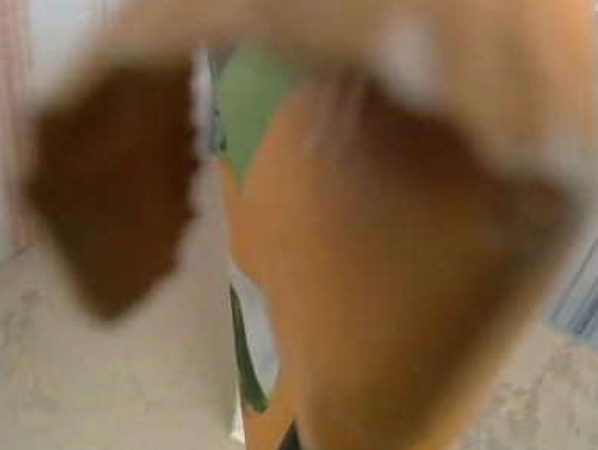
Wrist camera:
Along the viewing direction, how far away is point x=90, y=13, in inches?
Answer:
Roughly 20.5 in.
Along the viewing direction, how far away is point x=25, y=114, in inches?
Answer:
Roughly 20.3 in.
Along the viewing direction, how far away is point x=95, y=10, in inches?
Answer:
Roughly 20.6 in.
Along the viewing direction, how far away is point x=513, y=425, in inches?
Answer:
Roughly 20.5 in.
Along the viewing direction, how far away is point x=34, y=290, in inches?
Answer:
Roughly 21.9 in.
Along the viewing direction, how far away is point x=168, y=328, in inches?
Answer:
Roughly 21.5 in.
